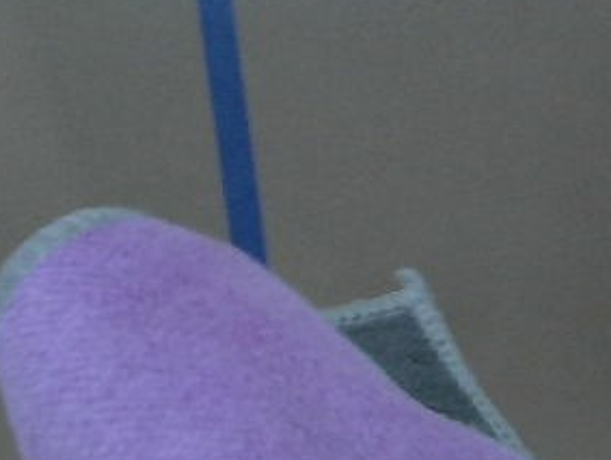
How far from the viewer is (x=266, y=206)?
11.24 inches

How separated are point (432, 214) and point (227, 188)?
5.8cm

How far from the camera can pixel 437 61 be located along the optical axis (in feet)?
0.917

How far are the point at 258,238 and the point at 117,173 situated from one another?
0.046 m

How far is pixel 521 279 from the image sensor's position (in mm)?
279

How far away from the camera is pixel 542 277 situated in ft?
0.912

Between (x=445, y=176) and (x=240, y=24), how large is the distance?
0.235ft

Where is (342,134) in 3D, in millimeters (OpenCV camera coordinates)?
(10, -26, 283)

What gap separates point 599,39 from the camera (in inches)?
10.81

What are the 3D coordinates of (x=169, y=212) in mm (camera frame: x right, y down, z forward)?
(-40, -5, 288)

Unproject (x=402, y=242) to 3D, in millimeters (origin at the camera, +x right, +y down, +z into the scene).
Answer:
(27, 4, 282)

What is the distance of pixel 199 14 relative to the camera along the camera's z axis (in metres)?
0.286

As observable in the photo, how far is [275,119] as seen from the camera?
0.284 meters

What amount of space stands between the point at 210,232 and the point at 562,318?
101 millimetres

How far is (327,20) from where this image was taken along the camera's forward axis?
0.282 meters

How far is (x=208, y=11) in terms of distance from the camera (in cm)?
28.6

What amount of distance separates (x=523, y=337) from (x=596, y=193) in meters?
0.044
